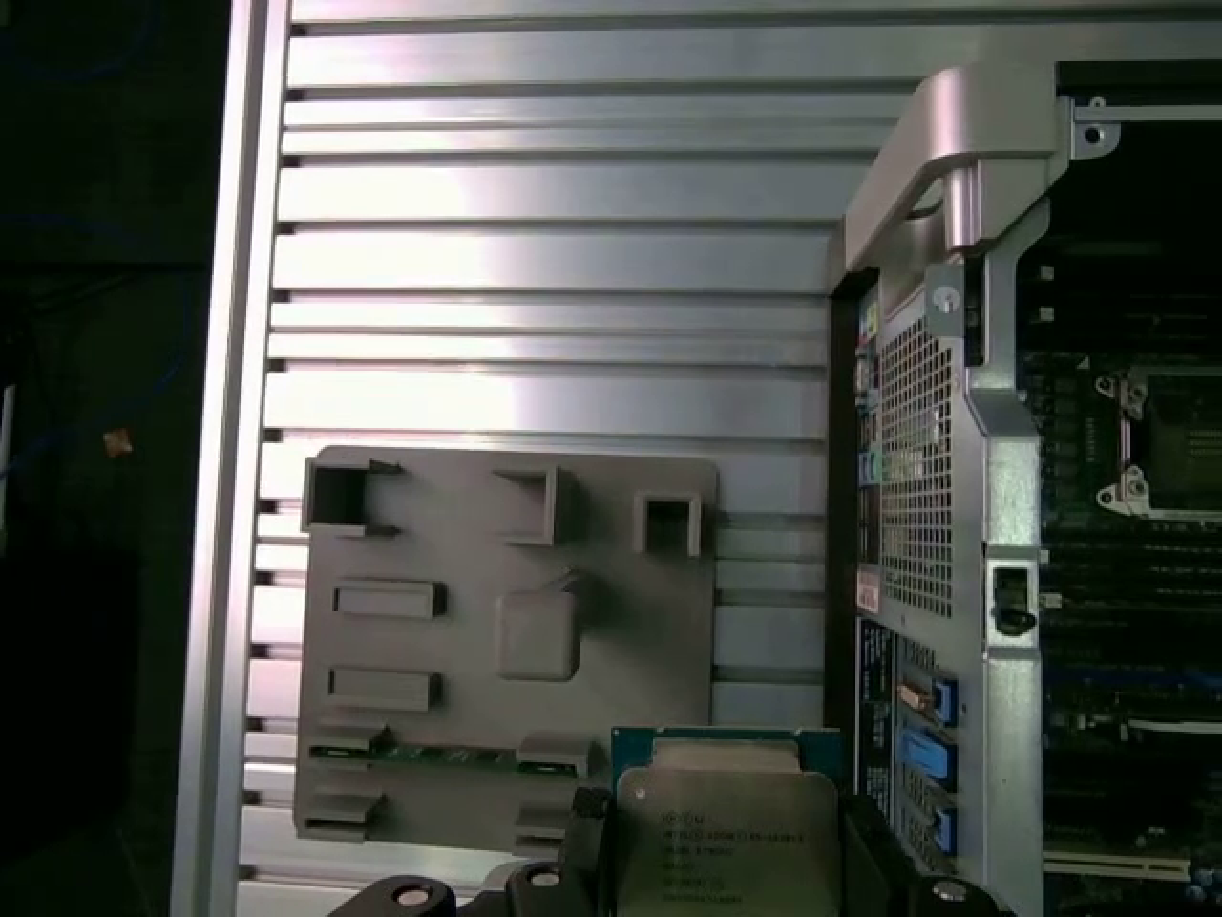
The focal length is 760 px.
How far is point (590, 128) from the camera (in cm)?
41.8
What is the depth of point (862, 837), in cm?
11.3
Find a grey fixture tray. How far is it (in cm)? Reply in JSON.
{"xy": [505, 633], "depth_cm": 25.8}
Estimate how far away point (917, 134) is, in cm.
25.0
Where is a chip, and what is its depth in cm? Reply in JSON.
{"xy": [728, 831], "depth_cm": 12.2}
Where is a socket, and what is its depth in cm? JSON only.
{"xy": [1167, 442], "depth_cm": 36.2}
